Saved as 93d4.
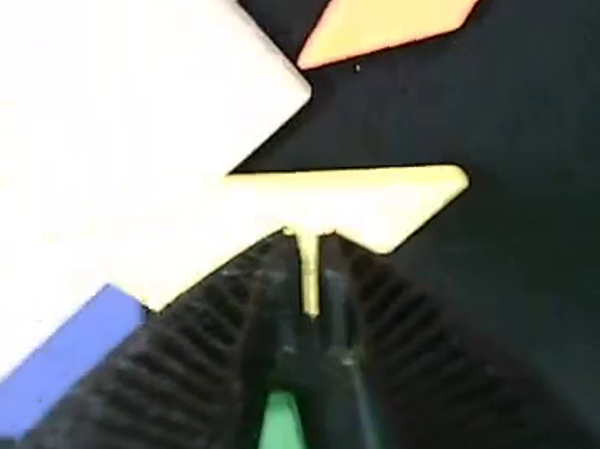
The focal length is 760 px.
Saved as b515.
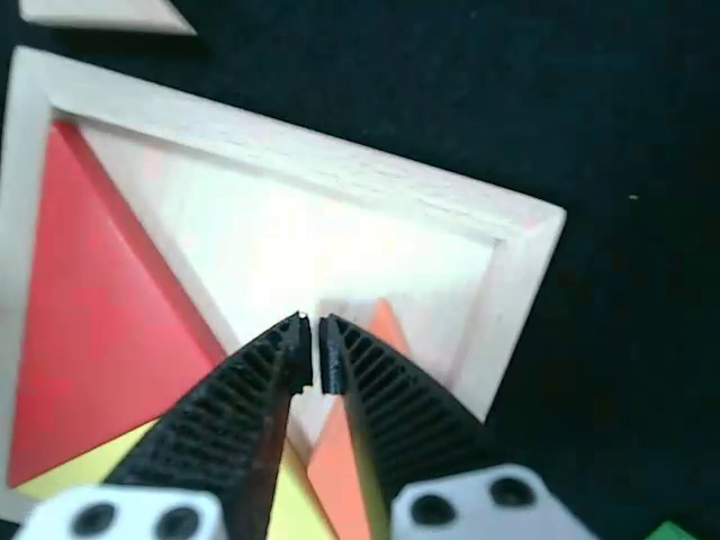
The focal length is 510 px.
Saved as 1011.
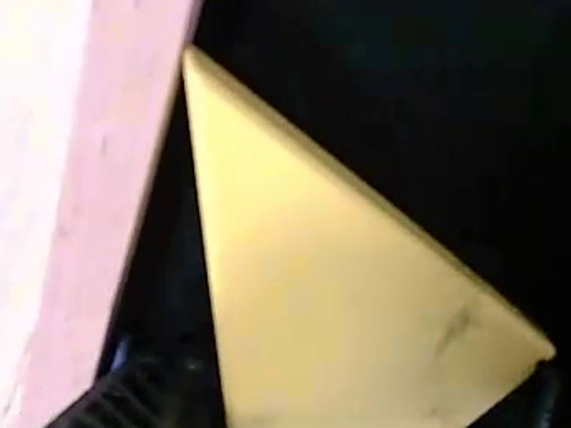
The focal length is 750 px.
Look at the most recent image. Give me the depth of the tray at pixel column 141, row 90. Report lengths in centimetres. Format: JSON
{"value_cm": 9.2}
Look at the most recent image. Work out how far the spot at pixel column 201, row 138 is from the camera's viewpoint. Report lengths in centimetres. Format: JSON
{"value_cm": 9.4}
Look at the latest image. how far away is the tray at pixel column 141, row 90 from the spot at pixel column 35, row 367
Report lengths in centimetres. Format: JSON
{"value_cm": 5.5}
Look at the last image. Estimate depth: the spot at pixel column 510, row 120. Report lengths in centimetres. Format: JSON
{"value_cm": 9.4}
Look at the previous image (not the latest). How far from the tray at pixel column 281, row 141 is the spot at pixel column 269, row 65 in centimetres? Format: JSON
{"value_cm": 1.7}
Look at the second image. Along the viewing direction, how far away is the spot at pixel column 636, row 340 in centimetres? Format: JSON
{"value_cm": 12.6}
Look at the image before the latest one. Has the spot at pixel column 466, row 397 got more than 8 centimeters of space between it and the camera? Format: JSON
{"value": true}
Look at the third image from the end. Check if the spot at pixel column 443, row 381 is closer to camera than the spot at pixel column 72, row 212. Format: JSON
{"value": true}
